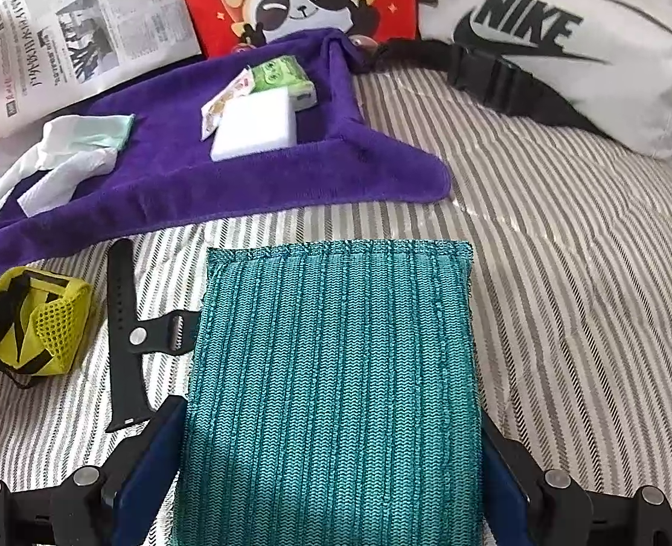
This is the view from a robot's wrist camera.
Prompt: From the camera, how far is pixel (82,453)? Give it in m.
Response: 0.142 m

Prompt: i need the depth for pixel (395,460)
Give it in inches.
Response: 3.3 in

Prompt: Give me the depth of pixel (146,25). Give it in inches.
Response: 11.4 in

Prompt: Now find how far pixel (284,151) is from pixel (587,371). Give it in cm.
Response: 19.1 cm

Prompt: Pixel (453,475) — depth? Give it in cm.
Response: 8.0 cm

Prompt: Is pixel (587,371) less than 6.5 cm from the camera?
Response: Nope

